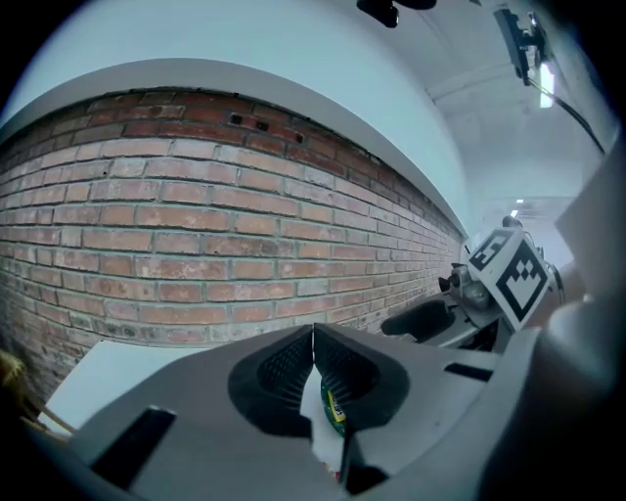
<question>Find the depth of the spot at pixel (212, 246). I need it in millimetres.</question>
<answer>315 millimetres</answer>
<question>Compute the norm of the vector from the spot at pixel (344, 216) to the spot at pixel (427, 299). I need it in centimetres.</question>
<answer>38.6 centimetres</answer>
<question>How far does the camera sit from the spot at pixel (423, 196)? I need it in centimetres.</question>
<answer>86.9 centimetres</answer>
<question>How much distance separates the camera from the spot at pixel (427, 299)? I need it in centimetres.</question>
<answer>17.7 centimetres</answer>
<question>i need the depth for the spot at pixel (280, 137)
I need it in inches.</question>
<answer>14.6 inches</answer>
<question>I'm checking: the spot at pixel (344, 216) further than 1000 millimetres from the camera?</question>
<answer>No</answer>
